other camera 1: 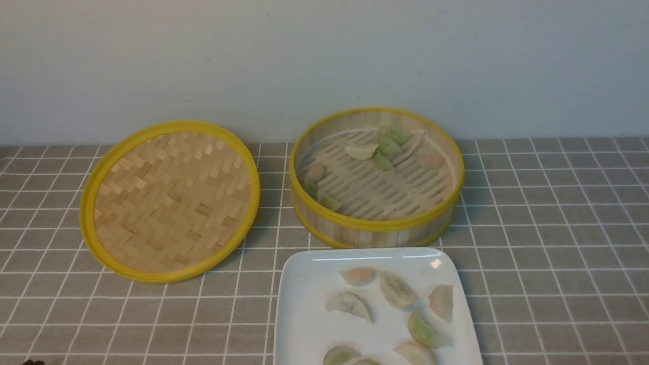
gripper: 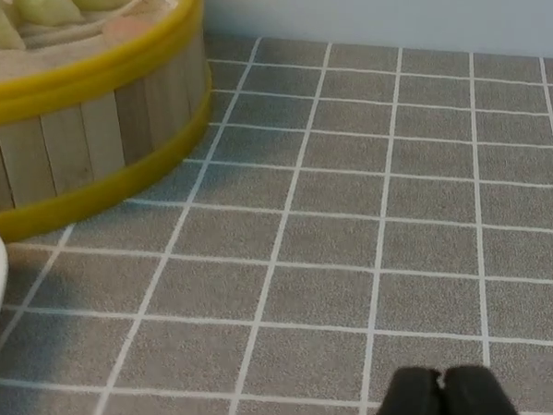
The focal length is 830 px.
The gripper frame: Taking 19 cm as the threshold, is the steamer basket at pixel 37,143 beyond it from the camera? yes
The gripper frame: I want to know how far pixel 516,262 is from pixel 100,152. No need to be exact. 19 cm
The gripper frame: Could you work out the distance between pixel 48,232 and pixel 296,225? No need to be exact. 11 cm
